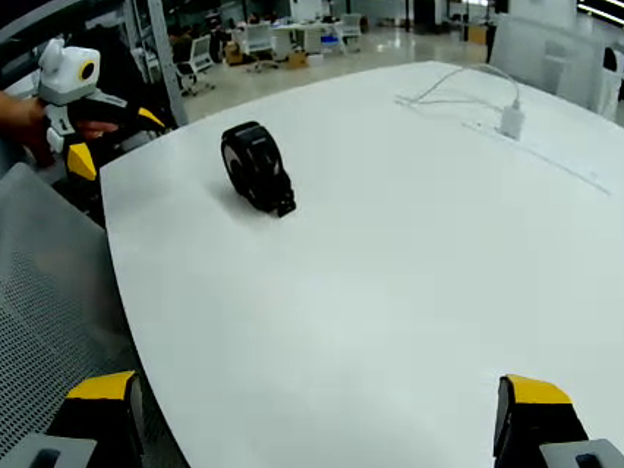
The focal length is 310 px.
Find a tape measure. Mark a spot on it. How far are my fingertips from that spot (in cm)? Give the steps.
Where the fingertips would meet: pixel (329, 366), depth: about 12.5 cm
Tape measure: pixel (260, 163), depth: about 30.6 cm
Ahead = object depth - fingertip depth = 30.6 - 12.5 = 18.1 cm
Right of the fingertips: about -6.5 cm
Down from the fingertips: about -12.4 cm
Distance = sqrt(ahead^2 + right^2 + down^2) = sqrt(18.1^2 + (-6.5)^2 + (-12.4)^2) = 22.9 cm
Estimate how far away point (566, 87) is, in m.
0.741
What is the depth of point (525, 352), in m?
0.180
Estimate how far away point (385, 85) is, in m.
0.667
